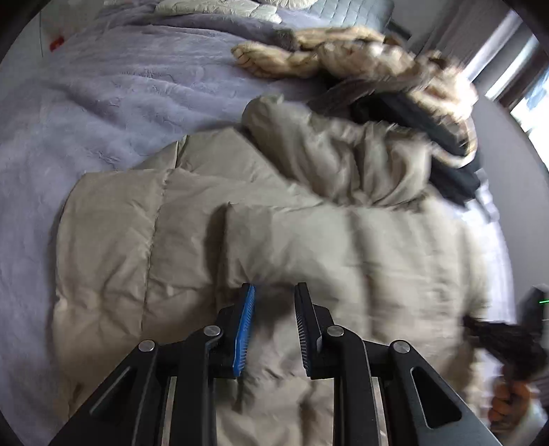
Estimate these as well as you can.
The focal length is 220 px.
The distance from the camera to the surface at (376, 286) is 15 centimeters.
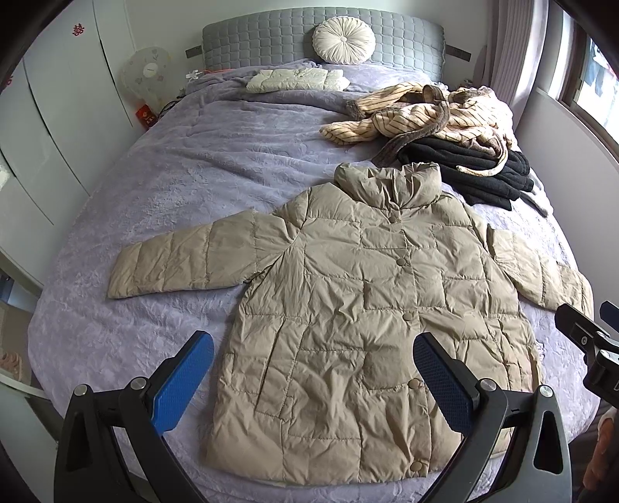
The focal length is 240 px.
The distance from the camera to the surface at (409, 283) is 37 centimeters.
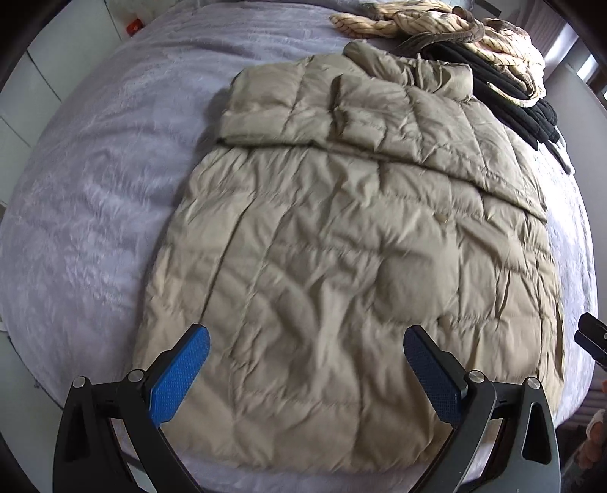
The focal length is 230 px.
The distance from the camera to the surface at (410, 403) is 15 centimeters.
